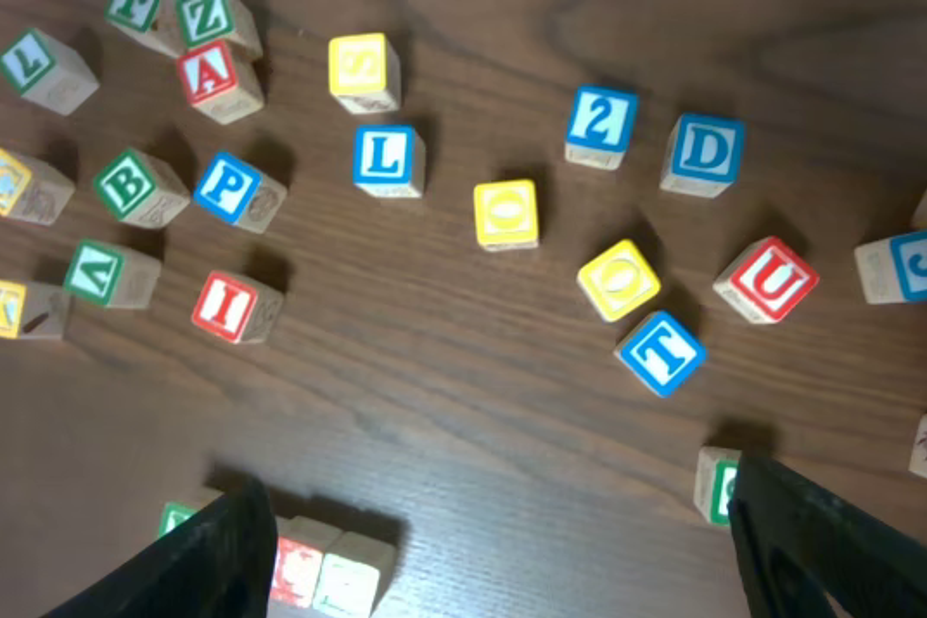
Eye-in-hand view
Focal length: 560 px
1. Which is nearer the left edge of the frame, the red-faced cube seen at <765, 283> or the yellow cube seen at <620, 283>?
The yellow cube.
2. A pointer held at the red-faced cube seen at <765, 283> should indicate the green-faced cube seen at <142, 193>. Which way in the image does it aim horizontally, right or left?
Left.
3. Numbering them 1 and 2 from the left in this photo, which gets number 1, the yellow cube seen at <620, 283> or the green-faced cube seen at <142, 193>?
The green-faced cube.
